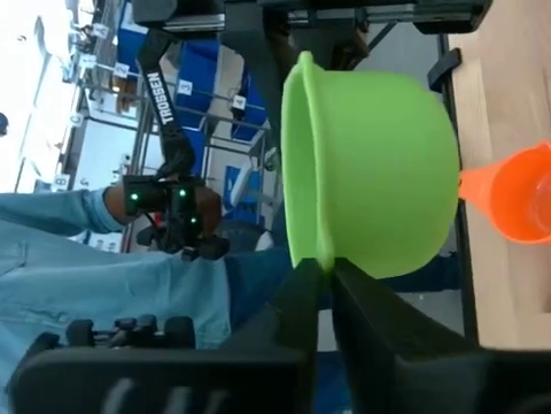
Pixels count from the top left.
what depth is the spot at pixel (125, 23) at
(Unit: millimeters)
approximately 2909 millimeters
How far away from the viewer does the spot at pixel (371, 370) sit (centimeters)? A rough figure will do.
approximately 7 centimeters
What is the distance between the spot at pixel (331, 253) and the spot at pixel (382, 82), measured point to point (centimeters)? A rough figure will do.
approximately 6 centimeters
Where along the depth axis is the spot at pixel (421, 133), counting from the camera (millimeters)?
approximately 109 millimeters
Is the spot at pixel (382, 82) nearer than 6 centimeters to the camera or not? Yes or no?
no
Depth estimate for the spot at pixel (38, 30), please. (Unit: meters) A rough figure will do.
approximately 3.30 meters
